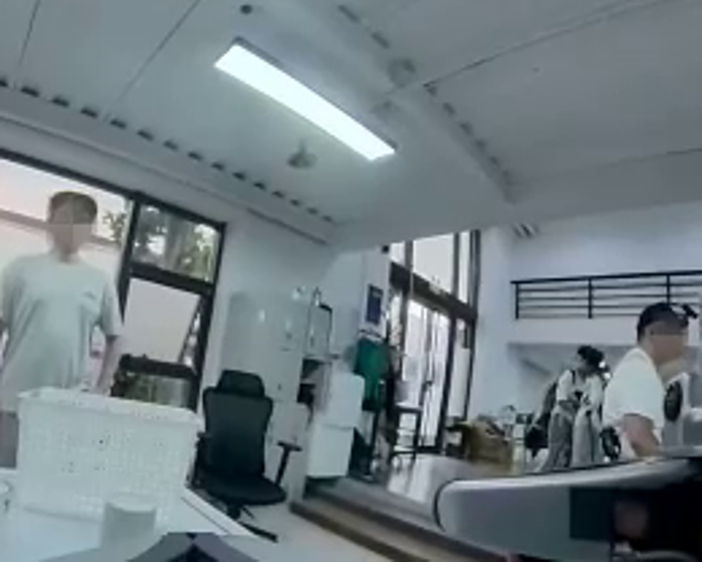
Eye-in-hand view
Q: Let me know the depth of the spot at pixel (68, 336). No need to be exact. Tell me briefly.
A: I'd estimate 126 centimeters.
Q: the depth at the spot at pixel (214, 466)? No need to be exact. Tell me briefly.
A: 237 centimeters or so.
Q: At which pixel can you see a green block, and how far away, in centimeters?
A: No green block in view, so I can't say.
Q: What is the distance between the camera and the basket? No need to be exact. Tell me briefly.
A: I'd estimate 57 centimeters.
